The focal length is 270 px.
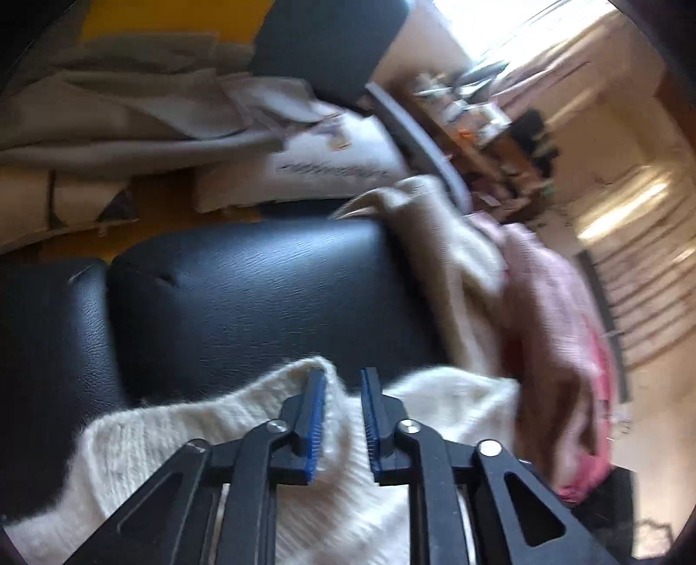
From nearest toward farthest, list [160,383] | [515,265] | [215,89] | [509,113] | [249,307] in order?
[160,383] < [249,307] < [515,265] < [215,89] < [509,113]

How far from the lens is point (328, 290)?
0.602 feet

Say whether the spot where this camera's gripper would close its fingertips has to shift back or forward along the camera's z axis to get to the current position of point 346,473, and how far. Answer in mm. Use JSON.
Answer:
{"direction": "back", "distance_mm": 23}

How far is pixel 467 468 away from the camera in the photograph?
0.061 m

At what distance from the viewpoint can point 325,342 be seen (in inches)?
6.52

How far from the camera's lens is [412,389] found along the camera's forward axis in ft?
0.485

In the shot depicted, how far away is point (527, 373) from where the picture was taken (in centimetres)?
22.8

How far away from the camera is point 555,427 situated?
0.715 ft

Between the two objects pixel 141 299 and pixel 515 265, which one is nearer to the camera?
pixel 141 299

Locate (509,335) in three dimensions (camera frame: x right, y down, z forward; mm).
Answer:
(176, 35, 245)

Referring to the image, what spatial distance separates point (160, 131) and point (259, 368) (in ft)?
1.080

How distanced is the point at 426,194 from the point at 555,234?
2576mm

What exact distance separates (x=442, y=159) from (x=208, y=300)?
2.121 ft

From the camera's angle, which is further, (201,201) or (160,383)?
(201,201)

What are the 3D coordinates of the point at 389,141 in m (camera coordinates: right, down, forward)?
(0.116, -0.403, 0.577)

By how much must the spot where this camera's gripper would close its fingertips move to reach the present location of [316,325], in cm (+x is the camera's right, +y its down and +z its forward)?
(-1.6, -2.1, 3.7)

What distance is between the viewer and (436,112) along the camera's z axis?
2.814ft

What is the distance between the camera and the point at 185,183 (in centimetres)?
30.6

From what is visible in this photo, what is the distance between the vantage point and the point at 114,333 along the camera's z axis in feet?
0.324

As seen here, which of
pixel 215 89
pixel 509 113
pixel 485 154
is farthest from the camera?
pixel 485 154

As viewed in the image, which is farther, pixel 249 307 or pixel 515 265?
pixel 515 265

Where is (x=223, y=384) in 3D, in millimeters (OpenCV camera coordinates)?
(-60, 41, 122)

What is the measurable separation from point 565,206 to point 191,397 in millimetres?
2886

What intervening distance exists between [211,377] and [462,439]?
0.501ft

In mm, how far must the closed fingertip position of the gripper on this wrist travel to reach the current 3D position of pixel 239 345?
57

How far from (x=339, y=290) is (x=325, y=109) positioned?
0.467 m

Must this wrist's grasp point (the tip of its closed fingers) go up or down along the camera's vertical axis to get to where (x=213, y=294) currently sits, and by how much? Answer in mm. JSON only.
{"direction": "up", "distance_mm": 39}
